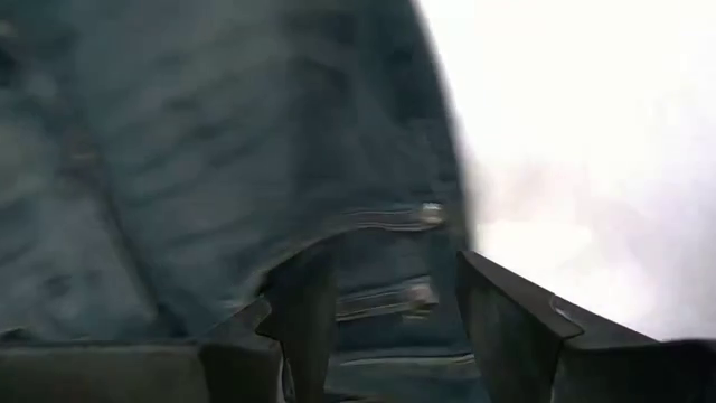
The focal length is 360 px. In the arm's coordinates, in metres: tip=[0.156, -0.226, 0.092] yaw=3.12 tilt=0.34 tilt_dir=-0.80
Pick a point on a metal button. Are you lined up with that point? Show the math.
Metal button: at (431, 213)
Spot straight below the gripper: (420, 222)
Offset right in the image ≈ 0.005 m
Offset up in the image ≈ 0.004 m
Image right, in the arm's axes = (cos(yaw), sin(yaw)) = (cos(3.12), sin(3.12)) = (-1.000, 0.022)
Image up, in the arm's axes = (-sin(yaw), cos(yaw)) = (-0.022, -1.000)
Move = offset right × image right + offset up × image up = 0.005 × (-1.000, 0.022) + 0.004 × (-0.022, -1.000) = (-0.005, -0.004) m
Target = tip + move = (0.156, -0.226) + (-0.005, -0.004) = (0.151, -0.230) m
Distance to move = √((-0.005)² + (-0.004)²) = 0.006 m
Lined up (within 0.02 m)? 0.006 < 0.02, so yes
